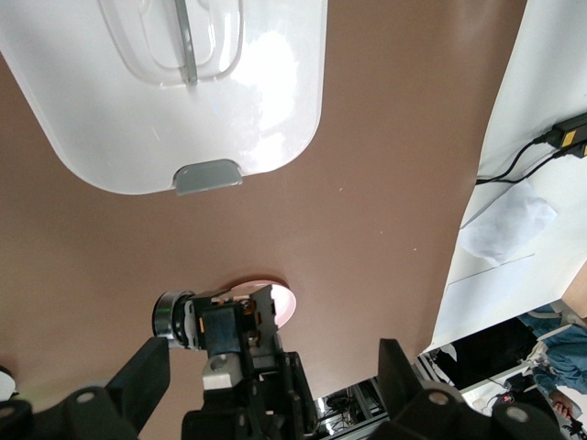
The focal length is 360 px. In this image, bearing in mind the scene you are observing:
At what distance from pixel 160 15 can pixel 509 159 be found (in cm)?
71.1

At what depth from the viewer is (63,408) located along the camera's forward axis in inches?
3.95

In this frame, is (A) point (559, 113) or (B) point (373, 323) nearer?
(A) point (559, 113)

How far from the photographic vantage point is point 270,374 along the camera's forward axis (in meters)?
0.268

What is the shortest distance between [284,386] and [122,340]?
0.551 meters

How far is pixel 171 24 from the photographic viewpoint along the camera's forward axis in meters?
0.257

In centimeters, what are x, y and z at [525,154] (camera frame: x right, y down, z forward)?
(47.1, -14.3, 72.7)

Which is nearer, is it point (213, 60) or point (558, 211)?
point (213, 60)

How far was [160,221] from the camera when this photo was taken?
544mm

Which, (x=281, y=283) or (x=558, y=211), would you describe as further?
(x=558, y=211)

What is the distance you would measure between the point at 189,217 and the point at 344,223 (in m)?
0.286

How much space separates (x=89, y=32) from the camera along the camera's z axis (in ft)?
0.805

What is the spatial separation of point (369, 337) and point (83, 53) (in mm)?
961

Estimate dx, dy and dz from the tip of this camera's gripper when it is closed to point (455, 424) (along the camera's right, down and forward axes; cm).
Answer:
(5.4, -0.7, -6.8)

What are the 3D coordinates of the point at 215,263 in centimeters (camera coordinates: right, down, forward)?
(-14.5, 7.1, 64.0)

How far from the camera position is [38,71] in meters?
0.251

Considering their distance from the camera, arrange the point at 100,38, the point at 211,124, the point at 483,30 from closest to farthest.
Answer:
1. the point at 100,38
2. the point at 211,124
3. the point at 483,30

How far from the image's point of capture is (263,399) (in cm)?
25.2

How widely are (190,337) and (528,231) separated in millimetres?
929

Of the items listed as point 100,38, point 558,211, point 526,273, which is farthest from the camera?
point 526,273

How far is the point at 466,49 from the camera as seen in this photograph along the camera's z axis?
52.2 centimetres

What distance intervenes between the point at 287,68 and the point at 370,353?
0.973 meters

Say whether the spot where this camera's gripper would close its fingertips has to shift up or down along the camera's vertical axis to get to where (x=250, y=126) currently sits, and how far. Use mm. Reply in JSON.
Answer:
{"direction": "up", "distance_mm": 152}

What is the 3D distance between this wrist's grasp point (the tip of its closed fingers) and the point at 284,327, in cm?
70.5

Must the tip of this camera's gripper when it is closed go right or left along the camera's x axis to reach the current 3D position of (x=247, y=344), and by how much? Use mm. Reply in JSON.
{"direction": "left", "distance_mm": 26}

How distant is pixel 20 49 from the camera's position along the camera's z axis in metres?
0.240

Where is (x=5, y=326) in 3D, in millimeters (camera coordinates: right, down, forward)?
(-477, 169, 579)
